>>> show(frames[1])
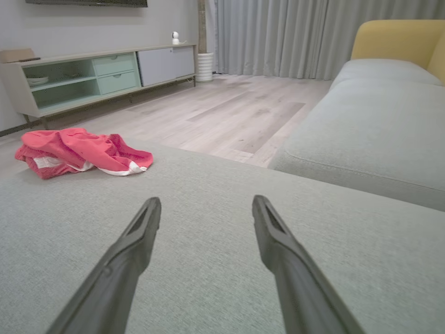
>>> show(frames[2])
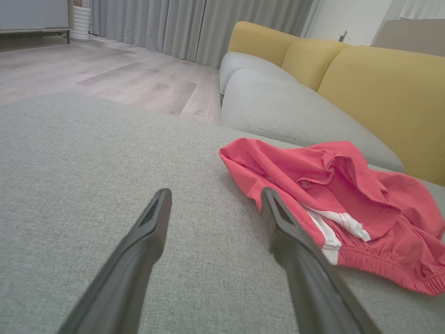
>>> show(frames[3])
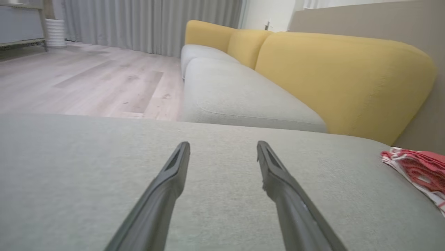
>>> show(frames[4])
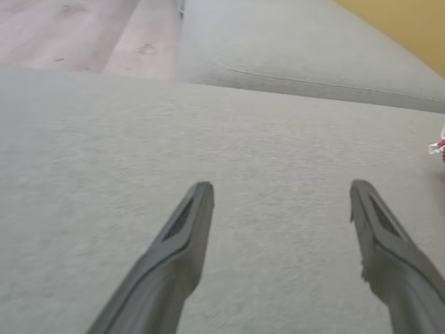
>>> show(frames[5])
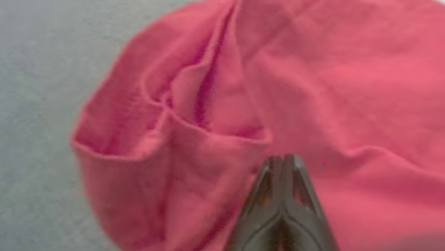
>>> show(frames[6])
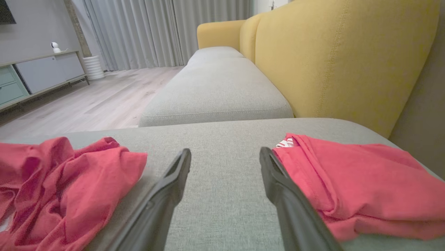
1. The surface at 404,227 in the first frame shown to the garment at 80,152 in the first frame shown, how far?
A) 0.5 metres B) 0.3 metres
A
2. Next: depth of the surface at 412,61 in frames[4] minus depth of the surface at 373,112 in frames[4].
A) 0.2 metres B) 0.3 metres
B
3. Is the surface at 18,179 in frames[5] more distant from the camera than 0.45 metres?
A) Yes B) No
B
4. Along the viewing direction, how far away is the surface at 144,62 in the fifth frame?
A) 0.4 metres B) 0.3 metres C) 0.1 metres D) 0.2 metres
C
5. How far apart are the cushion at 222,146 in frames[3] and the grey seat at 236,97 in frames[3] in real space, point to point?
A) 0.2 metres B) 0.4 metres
B
